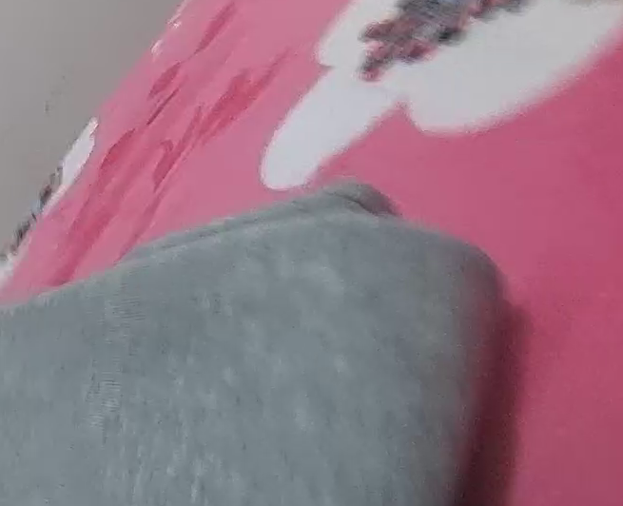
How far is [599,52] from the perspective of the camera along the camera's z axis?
19.7 cm

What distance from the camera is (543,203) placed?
0.571 ft

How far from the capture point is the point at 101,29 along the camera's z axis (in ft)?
5.287

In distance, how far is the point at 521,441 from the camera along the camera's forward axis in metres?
0.131

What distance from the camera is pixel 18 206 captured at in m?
1.427

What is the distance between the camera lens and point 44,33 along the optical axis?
4.961 feet
